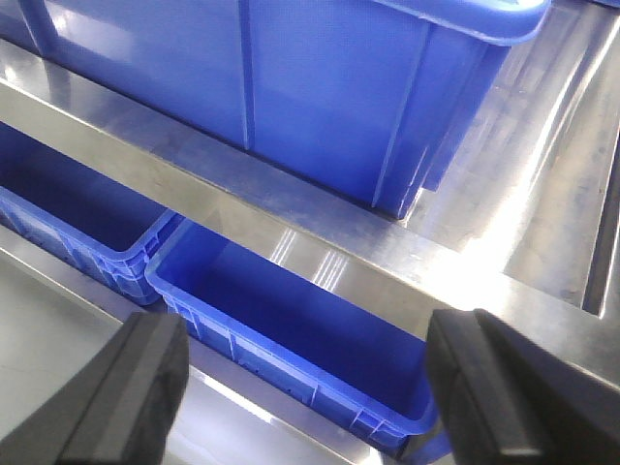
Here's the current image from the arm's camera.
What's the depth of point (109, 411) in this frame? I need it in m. 0.080 m
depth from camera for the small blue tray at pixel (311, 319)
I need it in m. 0.795 m
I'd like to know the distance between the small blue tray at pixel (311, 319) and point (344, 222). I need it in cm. 51.6 cm
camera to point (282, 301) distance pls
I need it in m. 0.812 m
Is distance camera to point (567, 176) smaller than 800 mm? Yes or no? yes
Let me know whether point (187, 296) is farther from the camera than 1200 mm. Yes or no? no
